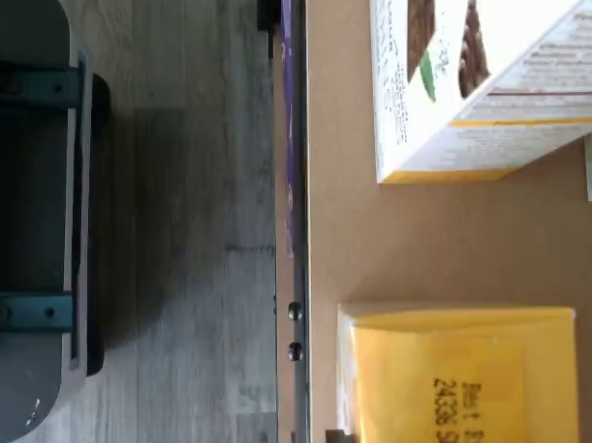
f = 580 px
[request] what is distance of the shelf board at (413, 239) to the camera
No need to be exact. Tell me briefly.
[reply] About 25 cm.
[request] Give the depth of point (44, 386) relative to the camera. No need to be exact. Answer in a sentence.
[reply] It's 61 cm away.
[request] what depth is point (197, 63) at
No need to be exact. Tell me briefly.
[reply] 101 cm, roughly.
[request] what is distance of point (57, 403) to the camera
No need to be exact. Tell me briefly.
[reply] Roughly 62 cm from the viewpoint.
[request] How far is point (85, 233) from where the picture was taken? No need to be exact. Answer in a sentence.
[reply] It's roughly 71 cm from the lens.
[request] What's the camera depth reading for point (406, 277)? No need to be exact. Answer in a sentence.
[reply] The depth is 25 cm.
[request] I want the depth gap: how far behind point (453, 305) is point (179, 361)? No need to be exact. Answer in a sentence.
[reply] Depth difference is 70 cm.
